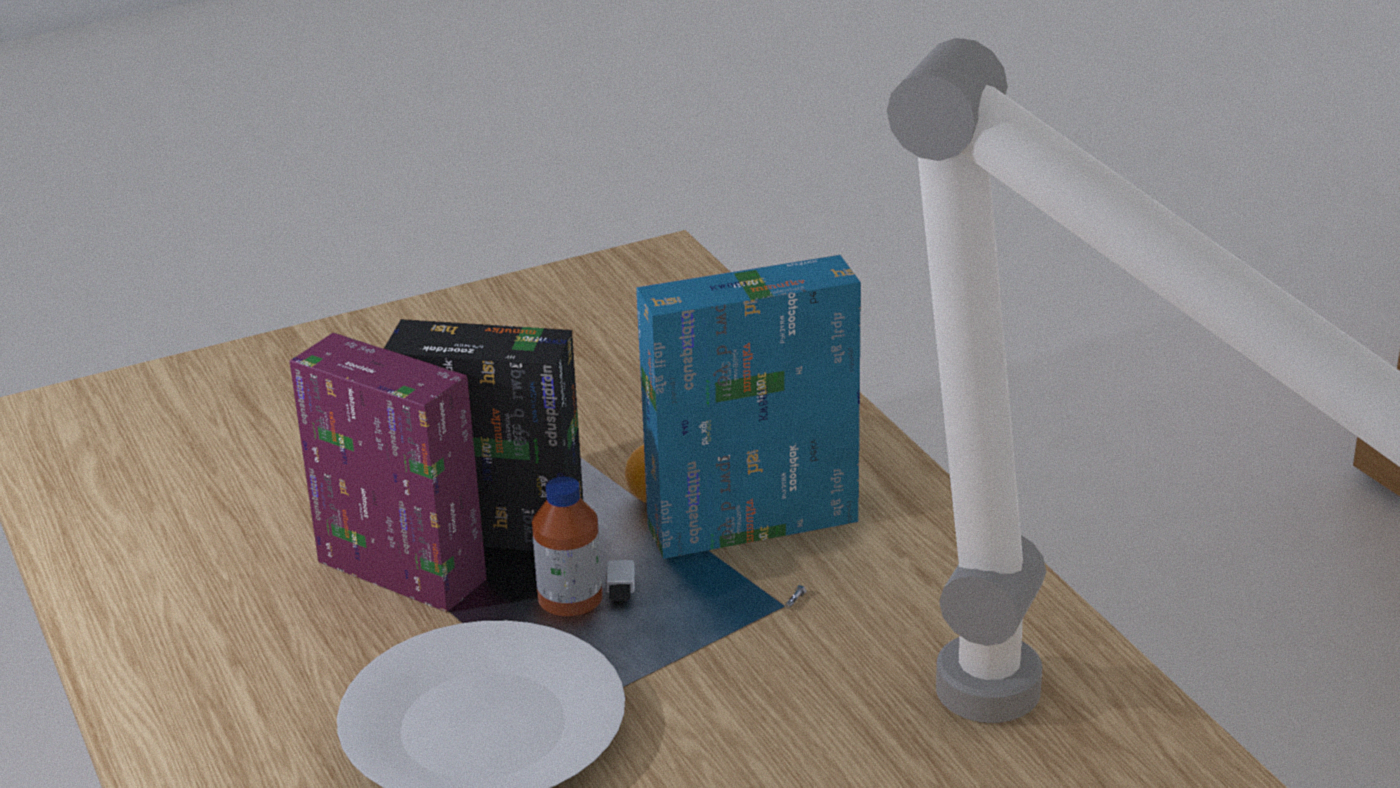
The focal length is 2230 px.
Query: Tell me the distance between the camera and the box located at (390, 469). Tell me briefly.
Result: Somewhere near 2.01 m.
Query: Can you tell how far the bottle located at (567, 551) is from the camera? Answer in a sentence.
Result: It's about 2.01 m away.
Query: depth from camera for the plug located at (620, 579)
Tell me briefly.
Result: Looks like 2.07 m.
